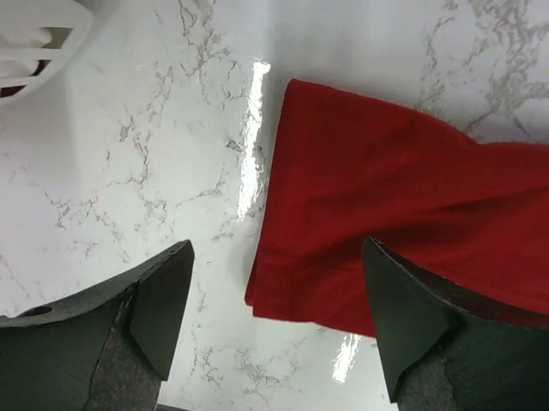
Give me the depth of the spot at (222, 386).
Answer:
12.3 inches
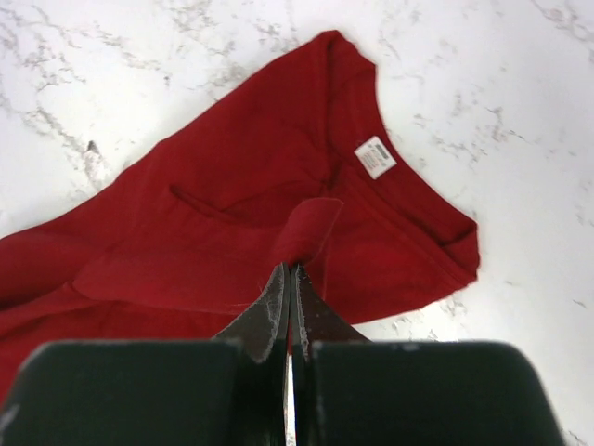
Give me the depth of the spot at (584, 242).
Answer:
9.9 inches
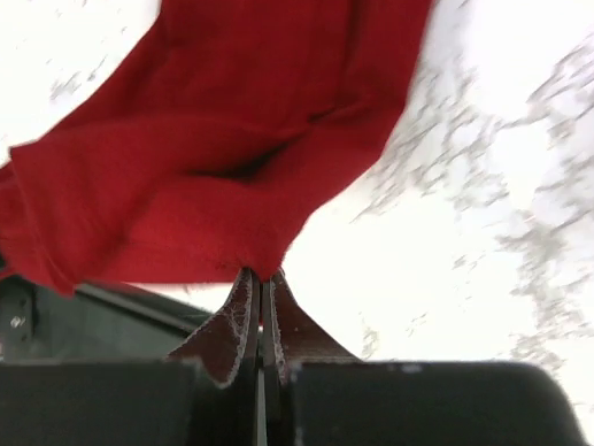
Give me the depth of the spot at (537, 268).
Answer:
10.4 inches
